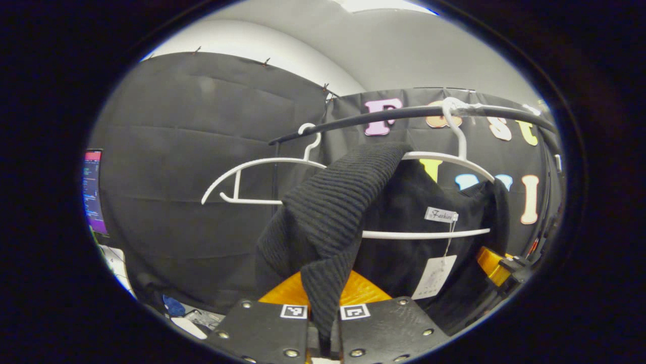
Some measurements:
the dark rail at pixel [404, 114]-the black knitted garment at pixel [333, 212] closer to camera:
the black knitted garment
relative depth point [263, 82] wrt point [456, 132]:
723 millimeters
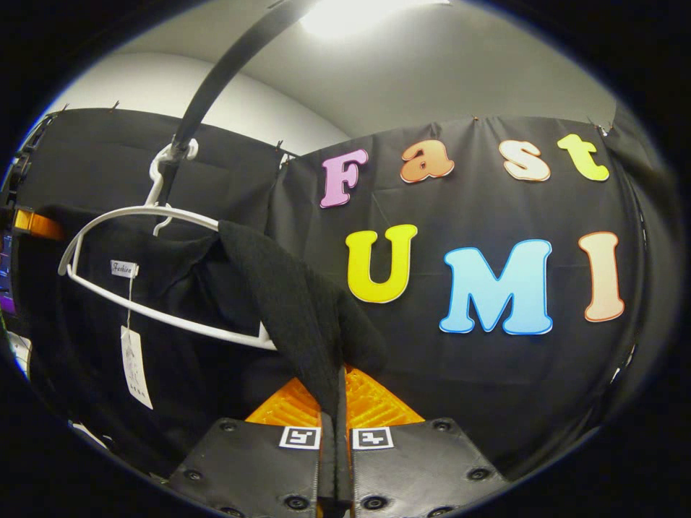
point [423, 229]-point [524, 275] closer to camera:
point [524, 275]
relative depth point [211, 195] wrt point [502, 324]:
630 millimeters
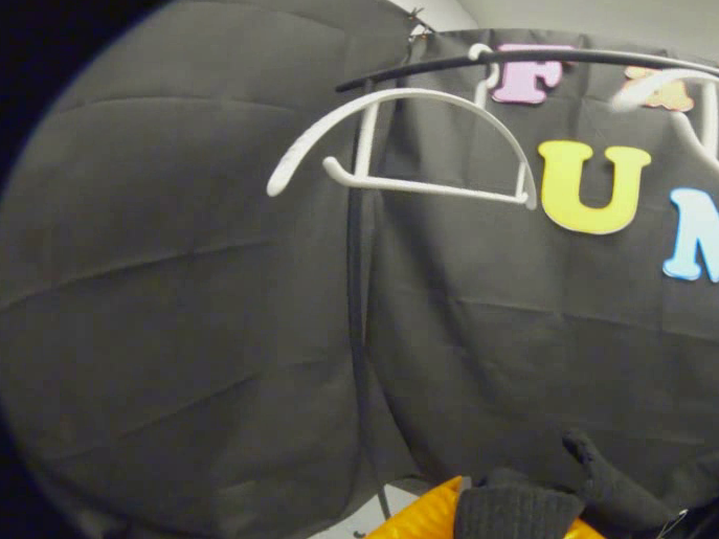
point [641, 436]-point [573, 469] closer to camera:
point [641, 436]
relative depth point [466, 282] wrt the black cloth wall at pixel [206, 326]:
187 millimeters
